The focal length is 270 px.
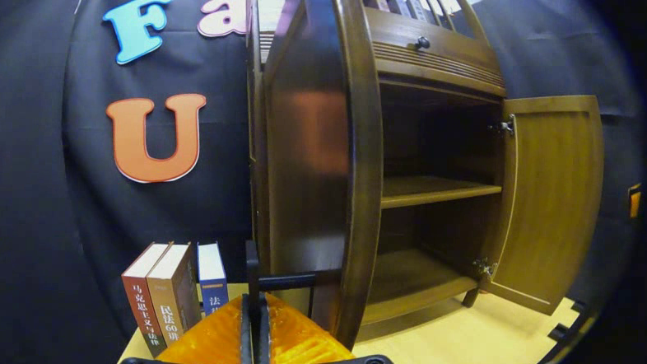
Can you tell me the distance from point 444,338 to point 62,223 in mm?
1061

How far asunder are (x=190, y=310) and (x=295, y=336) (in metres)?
0.428

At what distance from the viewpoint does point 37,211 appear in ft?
1.171

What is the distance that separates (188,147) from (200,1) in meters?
0.604

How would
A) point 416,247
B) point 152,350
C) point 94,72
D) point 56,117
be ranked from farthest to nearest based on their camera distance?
point 416,247 → point 94,72 → point 56,117 → point 152,350

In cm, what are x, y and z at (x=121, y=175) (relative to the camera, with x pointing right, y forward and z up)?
(-60.2, 62.4, 2.4)

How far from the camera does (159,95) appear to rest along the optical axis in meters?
0.649

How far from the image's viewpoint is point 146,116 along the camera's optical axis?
64.4 centimetres

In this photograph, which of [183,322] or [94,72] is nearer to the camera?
[183,322]

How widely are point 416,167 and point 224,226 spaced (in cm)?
67.2

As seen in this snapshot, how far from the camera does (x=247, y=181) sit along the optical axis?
0.796 m

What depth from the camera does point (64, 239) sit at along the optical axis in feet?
1.467

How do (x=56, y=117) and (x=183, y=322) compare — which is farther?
(x=56, y=117)

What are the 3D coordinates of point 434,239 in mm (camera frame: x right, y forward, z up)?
(376, 805, -208)

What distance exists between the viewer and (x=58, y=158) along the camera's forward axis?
1.458 ft

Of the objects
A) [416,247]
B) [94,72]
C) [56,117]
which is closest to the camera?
[56,117]

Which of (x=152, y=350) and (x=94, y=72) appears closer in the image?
(x=152, y=350)

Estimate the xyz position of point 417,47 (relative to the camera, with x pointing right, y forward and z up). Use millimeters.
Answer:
(187, 401, 268)

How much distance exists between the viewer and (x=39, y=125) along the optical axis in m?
0.365

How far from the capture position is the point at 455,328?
51.5cm

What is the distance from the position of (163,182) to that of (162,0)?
745 mm

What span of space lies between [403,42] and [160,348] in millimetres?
761

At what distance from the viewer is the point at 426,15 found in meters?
0.639
